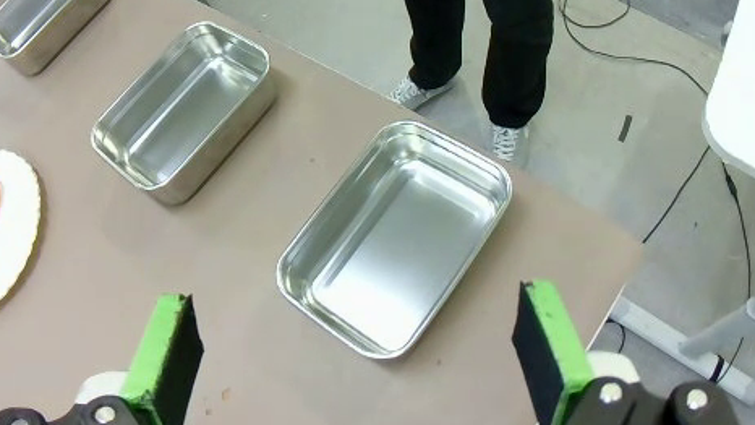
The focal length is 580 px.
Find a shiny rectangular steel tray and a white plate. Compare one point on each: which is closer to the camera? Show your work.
Shiny rectangular steel tray: at (384, 250), depth ~ 50.5 cm
White plate: at (10, 244), depth ~ 58.3 cm
Comparison: 50.5 < 58.3
Answer: shiny rectangular steel tray
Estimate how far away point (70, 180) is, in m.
0.623
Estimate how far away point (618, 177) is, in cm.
139.5
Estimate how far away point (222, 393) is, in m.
0.468
